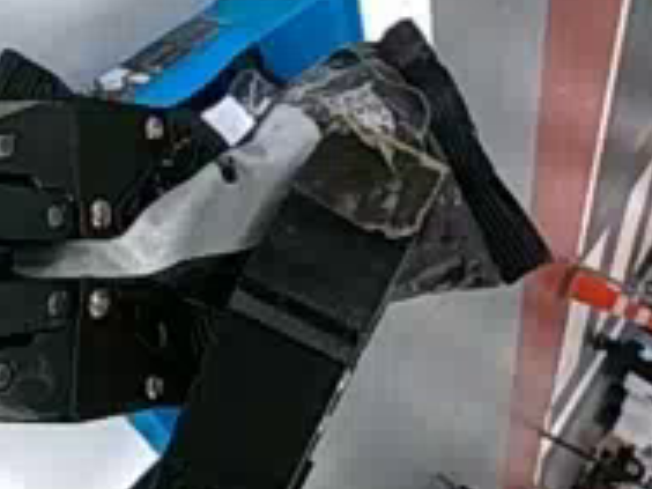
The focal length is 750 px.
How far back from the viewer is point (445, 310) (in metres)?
3.381

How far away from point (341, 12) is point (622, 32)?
141.92 inches

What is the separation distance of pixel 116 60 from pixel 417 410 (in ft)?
11.322

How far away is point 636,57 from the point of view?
3.968 m

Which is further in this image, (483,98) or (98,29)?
(483,98)

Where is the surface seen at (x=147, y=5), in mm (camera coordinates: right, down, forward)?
(-95, -132, 443)

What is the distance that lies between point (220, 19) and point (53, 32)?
0.083m

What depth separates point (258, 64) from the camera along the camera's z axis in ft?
1.587

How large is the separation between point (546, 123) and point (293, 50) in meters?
3.025

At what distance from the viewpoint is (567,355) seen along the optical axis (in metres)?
5.886

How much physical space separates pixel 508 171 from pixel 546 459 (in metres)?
4.741

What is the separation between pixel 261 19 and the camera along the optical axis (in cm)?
41.3

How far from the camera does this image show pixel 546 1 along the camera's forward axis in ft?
9.027

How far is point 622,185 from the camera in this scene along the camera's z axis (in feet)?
16.363

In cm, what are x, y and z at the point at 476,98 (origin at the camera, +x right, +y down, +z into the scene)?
(54.2, -52.4, 265.5)

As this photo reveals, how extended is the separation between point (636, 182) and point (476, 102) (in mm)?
3144

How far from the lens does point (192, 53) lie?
0.397 metres

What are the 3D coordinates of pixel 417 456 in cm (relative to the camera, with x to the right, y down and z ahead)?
(50.4, 115.5, 405.0)

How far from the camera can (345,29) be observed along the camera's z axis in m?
0.464
